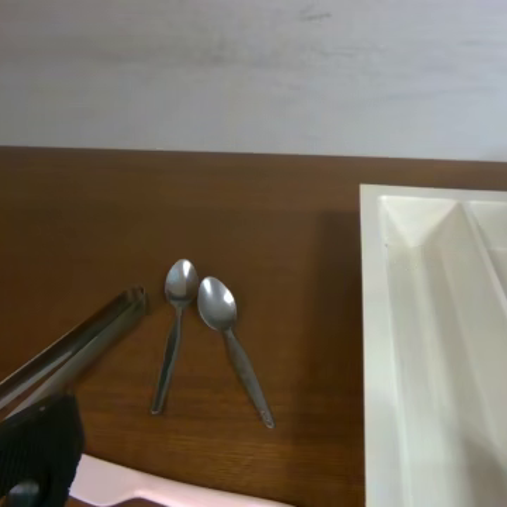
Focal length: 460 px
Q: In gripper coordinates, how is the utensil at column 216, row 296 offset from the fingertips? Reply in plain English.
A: In the tool frame, the offset from the fingertips to the utensil at column 216, row 296 is 6.4 centimetres left, 10.9 centimetres down and 22.7 centimetres forward.
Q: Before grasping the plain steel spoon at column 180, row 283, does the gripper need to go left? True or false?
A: True
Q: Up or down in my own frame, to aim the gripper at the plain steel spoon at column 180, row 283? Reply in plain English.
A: Move the gripper down.
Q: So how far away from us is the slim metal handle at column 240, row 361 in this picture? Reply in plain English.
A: About 32.2 centimetres from the camera.
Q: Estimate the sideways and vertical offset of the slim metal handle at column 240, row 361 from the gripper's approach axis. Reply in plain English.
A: Move the gripper 4.2 centimetres left and 13.7 centimetres down.
